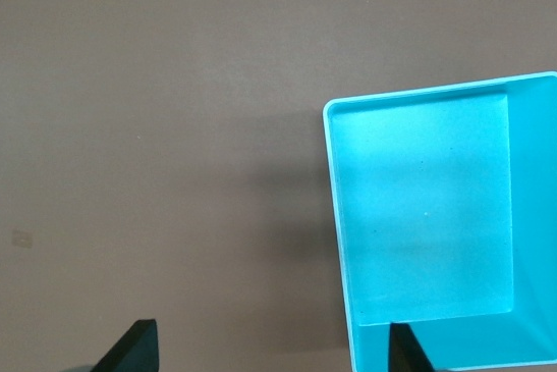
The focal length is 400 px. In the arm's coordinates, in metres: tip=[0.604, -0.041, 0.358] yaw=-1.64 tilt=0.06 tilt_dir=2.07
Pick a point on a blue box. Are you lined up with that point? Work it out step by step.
Blue box: at (448, 172)
Going straight down, the gripper lands at: (306, 193)
Offset right in the picture ≈ 0.182 m
Offset up in the picture ≈ 0.026 m
Picture right, in the arm's axes = (cos(yaw), sin(yaw)) = (cos(-1.64), sin(-1.64)) = (-0.069, -0.998)
Picture up, in the arm's axes = (-sin(yaw), cos(yaw)) = (0.998, -0.069)
Move = offset right × picture right + offset up × picture up = 0.182 × (-0.069, -0.998) + 0.026 × (0.998, -0.069) = (0.013, -0.183) m
New position = tip + move = (0.604, -0.041) + (0.013, -0.183) = (0.617, -0.224) m
Length of the move = √(0.013² + (-0.183)²) = 0.183 m
Lined up (within 0.02 m)? 0.183 ≥ 0.02, so no
